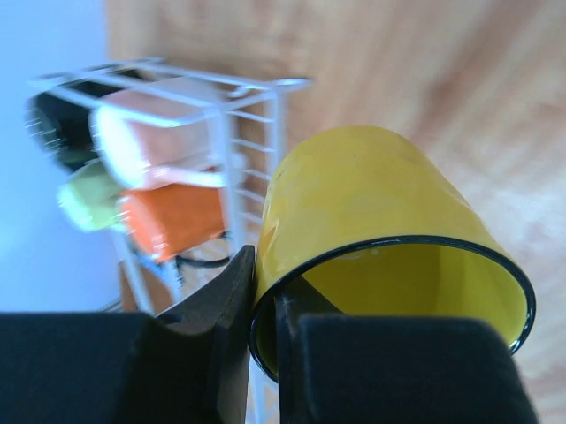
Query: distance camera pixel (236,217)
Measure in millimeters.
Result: 263 millimeters, roughly.
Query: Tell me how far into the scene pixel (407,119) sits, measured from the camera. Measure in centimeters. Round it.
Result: 25 centimeters.
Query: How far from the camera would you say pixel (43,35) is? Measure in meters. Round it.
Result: It's roughly 0.44 meters from the lens.
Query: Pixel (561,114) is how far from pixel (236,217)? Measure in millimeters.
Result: I'd say 212 millimeters.
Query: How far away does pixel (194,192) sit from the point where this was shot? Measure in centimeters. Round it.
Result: 34 centimeters from the camera.
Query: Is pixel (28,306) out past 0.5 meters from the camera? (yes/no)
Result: Yes.
